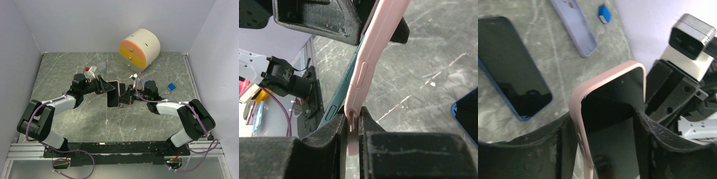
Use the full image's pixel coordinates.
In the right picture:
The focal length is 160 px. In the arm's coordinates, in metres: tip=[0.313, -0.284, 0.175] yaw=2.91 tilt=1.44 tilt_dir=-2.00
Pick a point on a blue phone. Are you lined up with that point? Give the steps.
Blue phone: pixel (504, 63)
Spot straight below the gripper: (607, 109)
Error right in the image: about -0.043 m
Error up in the image: about 0.080 m
Image right, in the arm's axes = (cos(yaw), sin(yaw)) = (cos(2.91), sin(2.91)) = (-0.973, 0.230)
Image up, in the arm's axes = (-sin(yaw), cos(yaw)) = (-0.230, -0.973)
Move = error right * image right + error up * image up = -0.043 * (-0.973, 0.230) + 0.080 * (-0.230, -0.973) = (0.023, -0.088) m
Goal = tip + move = (0.313, -0.284) + (0.023, -0.088) = (0.336, -0.372) m
Distance to move = sqrt(0.023^2 + (-0.088)^2) = 0.091 m
Lined up (within 0.02 m)? 0.091 >= 0.02, so no
